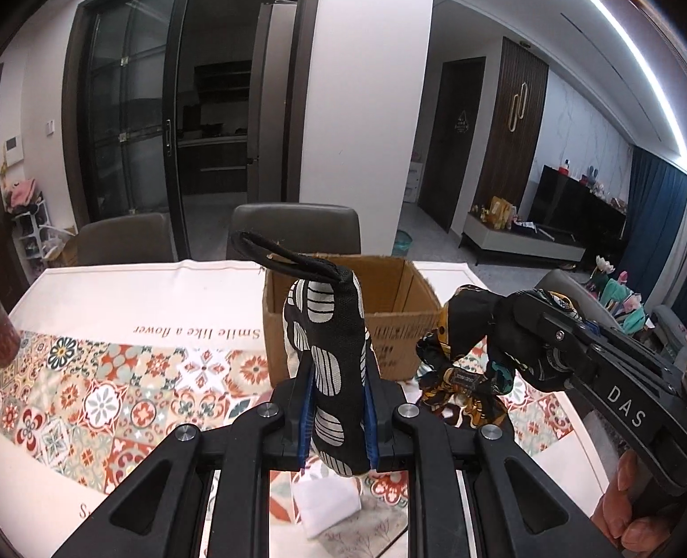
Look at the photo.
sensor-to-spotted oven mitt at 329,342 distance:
0.092 meters.
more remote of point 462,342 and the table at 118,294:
The table at 118,294.
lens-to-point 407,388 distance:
0.406 meters.
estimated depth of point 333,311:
0.092 meters.
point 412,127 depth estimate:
1.267 meters.
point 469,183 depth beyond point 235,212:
1.757 meters.
